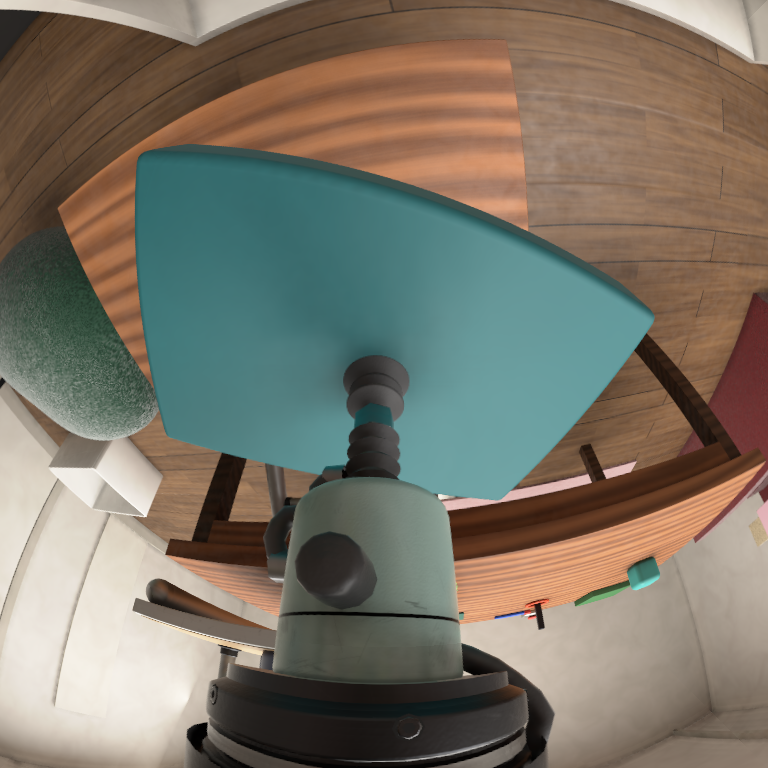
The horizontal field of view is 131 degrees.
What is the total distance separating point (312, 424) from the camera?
14.2cm

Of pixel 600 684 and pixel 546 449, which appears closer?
pixel 546 449

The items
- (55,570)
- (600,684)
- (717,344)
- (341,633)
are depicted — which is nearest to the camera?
(341,633)

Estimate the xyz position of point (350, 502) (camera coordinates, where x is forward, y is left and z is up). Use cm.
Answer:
(6.5, 0.7, -2.4)

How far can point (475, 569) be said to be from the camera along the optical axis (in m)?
0.600

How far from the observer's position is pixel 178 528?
2411 millimetres

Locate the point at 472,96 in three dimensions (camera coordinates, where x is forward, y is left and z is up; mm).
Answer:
(299, -110, 358)

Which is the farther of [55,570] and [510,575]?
[55,570]

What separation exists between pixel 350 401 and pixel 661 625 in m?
4.979

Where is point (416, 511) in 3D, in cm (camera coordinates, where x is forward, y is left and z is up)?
(6.6, -0.7, -2.7)

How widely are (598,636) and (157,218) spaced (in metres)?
4.660

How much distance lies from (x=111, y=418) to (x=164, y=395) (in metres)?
1.045

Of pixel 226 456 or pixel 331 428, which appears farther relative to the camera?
pixel 226 456

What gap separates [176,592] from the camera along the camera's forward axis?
0.400 metres

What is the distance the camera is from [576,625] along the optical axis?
275.2 centimetres

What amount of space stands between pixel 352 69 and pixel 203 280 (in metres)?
0.393

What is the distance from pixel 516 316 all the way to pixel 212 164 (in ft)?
0.353

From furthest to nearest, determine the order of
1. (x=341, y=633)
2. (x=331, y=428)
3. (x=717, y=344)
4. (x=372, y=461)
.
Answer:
(x=717, y=344) > (x=331, y=428) > (x=372, y=461) > (x=341, y=633)

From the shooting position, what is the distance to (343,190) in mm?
81

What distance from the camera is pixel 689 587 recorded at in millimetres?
2391

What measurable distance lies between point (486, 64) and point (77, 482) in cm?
286.4

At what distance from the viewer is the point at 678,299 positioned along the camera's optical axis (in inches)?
39.03

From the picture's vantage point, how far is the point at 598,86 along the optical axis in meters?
0.554
